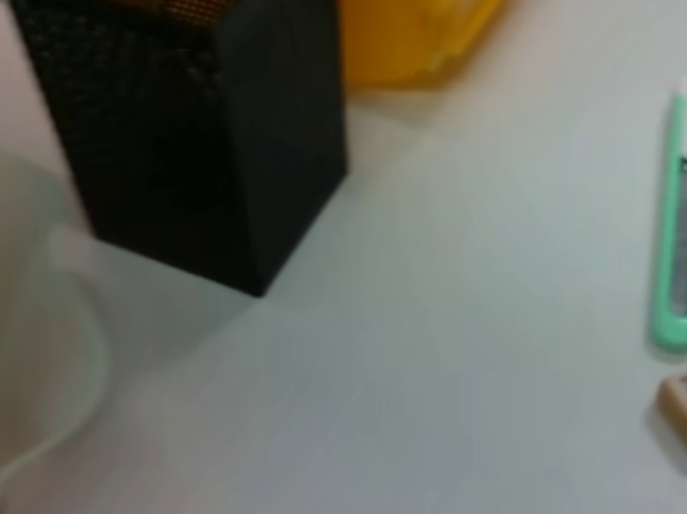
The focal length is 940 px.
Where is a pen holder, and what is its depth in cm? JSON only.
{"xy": [192, 81], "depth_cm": 25.2}
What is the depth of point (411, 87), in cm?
38.6
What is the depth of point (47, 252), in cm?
26.3
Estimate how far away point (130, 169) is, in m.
0.29
